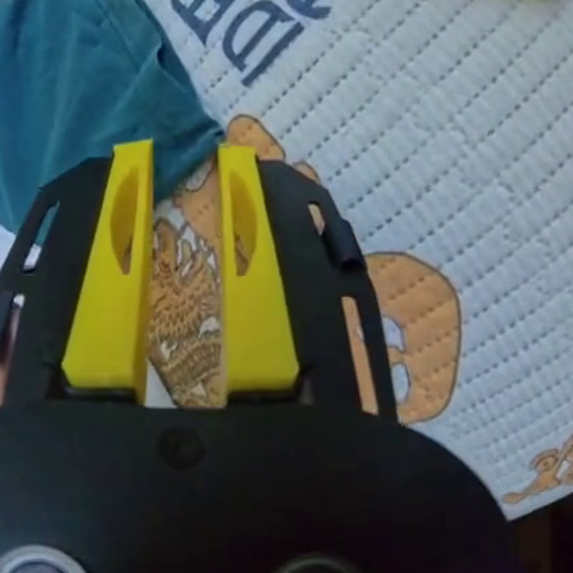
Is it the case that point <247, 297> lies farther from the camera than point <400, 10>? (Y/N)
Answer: N.
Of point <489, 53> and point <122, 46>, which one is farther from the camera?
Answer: Point <122, 46>, by depth.
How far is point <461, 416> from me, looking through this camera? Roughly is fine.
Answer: I'd estimate 16cm.
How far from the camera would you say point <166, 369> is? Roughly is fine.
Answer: I'd estimate 20cm.
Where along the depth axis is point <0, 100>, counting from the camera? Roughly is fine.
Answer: 16cm.
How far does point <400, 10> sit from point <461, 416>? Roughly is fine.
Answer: Straight line: 16cm.
